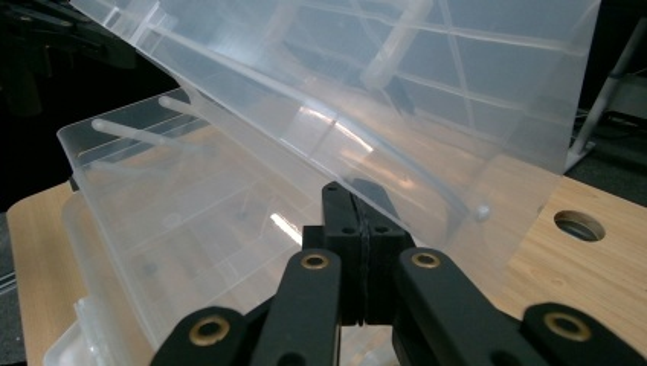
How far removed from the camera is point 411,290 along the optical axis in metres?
0.064

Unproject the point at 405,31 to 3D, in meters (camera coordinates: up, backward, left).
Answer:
(0.049, -0.107, -0.027)

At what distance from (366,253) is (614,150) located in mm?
2009

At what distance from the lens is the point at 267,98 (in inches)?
4.54

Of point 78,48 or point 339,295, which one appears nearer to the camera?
point 339,295

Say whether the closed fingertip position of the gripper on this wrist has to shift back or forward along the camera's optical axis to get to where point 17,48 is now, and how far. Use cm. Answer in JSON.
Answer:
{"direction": "forward", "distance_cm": 15.8}

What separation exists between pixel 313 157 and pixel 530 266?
342 millimetres

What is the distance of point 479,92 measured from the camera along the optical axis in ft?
0.349

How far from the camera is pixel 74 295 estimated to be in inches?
13.58

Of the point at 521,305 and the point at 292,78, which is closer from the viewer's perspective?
the point at 292,78

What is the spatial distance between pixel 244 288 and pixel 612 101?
168.6 centimetres

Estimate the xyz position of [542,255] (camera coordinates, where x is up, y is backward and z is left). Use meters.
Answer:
(-0.078, -0.352, -0.234)

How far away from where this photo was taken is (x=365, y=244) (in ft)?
0.269

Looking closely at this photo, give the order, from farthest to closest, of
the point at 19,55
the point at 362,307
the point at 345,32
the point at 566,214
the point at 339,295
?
the point at 566,214 → the point at 19,55 → the point at 345,32 → the point at 362,307 → the point at 339,295

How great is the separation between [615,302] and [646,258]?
79 mm

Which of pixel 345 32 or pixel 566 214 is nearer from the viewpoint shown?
pixel 345 32

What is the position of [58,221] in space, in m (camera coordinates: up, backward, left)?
(-0.052, -0.435, 0.349)

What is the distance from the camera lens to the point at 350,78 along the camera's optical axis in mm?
111

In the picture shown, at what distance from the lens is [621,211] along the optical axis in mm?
395

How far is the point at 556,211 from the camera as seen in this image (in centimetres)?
40.0

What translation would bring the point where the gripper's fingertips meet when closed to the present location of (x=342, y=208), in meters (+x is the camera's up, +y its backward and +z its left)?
(-0.001, 0.019, 0.003)

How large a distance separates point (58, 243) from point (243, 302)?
272 millimetres

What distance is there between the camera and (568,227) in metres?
0.386

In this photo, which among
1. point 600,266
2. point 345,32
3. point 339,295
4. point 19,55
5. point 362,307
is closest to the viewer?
point 339,295

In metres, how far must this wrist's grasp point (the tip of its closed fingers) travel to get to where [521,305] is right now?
0.287

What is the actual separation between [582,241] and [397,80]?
1.247 feet

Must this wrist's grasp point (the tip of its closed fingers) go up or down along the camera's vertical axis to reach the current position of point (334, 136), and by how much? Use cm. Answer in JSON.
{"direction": "up", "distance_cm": 2.0}
